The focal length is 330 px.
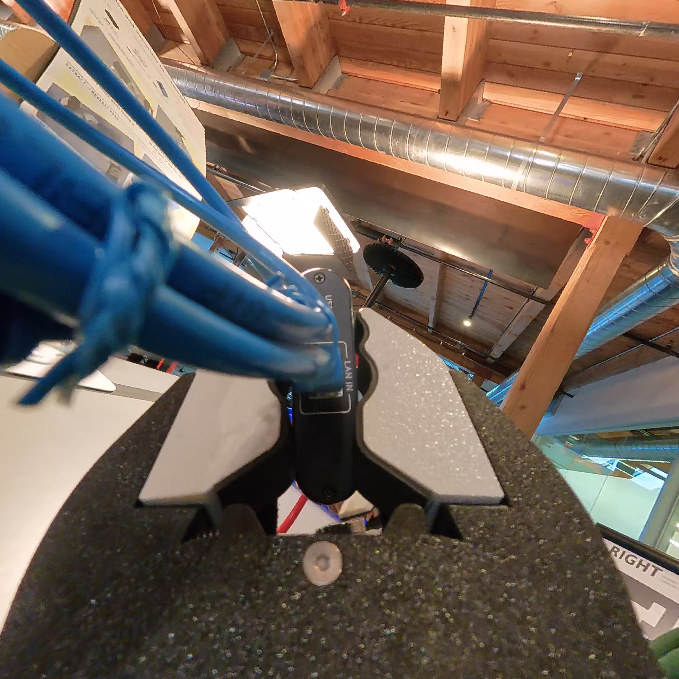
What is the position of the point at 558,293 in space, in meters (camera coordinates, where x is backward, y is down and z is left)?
(-3.640, -0.500, -2.336)

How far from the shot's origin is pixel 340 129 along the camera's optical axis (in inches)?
91.39

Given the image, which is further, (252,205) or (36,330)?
(252,205)

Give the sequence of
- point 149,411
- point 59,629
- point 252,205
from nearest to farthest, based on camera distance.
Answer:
point 59,629, point 149,411, point 252,205

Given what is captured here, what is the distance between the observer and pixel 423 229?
2.535 m

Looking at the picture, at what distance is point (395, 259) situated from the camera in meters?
1.903

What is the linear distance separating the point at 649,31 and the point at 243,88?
2.486 m

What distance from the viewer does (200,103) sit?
10.712 feet

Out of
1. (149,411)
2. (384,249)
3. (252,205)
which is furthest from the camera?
(384,249)

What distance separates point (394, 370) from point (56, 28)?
11.2cm

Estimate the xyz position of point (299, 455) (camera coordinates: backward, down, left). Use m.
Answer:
(-0.105, 0.037, 0.013)

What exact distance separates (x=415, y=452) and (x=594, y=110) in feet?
9.922

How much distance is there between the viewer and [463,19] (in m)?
1.742

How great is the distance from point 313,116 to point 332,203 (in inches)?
82.95

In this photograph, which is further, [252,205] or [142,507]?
[252,205]

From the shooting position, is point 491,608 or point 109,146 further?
point 109,146

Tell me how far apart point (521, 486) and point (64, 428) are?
0.426 m

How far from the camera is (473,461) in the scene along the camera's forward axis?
7.1cm

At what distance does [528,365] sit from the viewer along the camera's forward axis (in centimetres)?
190.2

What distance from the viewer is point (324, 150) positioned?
9.794ft

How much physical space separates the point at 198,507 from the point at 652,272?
9.329ft

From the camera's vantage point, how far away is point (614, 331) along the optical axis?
2.662 meters

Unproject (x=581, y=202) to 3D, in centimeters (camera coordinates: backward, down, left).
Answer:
(-182.3, -73.8, -129.0)
